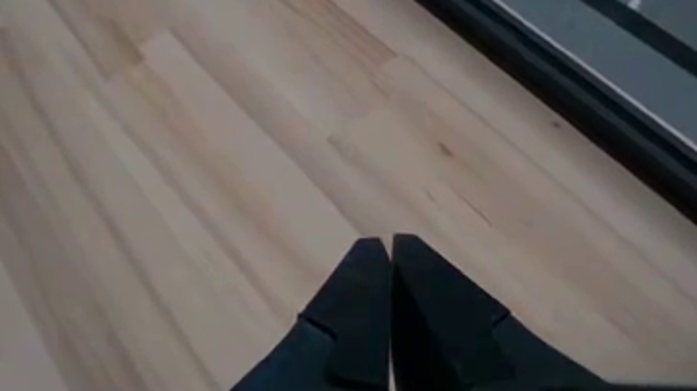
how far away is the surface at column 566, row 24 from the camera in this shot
About 150.3 cm
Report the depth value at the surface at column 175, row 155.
About 32.7 cm
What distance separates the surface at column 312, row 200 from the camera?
About 31.6 cm
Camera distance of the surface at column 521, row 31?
About 35.6 cm
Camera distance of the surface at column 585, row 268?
About 30.3 cm
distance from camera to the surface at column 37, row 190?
About 31.3 cm
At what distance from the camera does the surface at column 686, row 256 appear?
About 30.7 cm
